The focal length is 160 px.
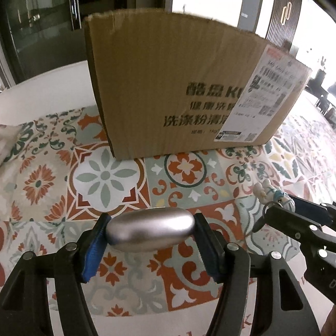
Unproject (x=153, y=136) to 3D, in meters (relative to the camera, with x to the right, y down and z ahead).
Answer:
(-0.013, -0.031, 0.153)

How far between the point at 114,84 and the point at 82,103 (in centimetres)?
19.2

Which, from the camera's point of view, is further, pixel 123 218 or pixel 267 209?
pixel 267 209

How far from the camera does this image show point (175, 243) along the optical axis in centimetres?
9.6

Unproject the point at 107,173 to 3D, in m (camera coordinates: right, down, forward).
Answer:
(-0.069, 0.005, 0.170)

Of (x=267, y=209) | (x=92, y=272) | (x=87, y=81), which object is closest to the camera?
(x=92, y=272)

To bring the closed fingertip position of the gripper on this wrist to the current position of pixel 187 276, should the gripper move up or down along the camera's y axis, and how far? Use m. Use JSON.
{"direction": "down", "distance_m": 0.058}

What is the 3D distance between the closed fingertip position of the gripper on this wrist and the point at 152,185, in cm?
4.6

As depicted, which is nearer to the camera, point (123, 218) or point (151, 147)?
point (123, 218)

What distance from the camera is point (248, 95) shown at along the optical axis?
5.03 inches

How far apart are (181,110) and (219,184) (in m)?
0.097

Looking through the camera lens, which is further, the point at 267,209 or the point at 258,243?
the point at 258,243

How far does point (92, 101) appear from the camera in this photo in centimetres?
24.3

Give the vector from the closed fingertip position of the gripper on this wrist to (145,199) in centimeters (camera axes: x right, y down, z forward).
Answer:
(-0.9, -0.9, 3.1)

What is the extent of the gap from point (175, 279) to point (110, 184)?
0.387 feet

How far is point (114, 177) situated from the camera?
169 millimetres

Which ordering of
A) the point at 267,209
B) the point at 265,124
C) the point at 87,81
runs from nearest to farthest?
the point at 267,209
the point at 265,124
the point at 87,81

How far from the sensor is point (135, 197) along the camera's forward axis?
15.9 centimetres

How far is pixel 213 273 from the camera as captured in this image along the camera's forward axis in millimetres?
66

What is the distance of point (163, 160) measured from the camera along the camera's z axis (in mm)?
188

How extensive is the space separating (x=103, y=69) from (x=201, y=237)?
125mm

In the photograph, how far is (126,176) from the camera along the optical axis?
17.1 centimetres

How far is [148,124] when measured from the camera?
0.138 m

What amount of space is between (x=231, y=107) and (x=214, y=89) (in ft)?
0.106

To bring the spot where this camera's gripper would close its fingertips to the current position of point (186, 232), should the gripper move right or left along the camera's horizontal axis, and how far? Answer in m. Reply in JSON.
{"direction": "right", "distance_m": 0.027}

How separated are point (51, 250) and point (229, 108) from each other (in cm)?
22.9

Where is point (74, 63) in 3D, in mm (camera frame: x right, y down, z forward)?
(-288, -346, 366)
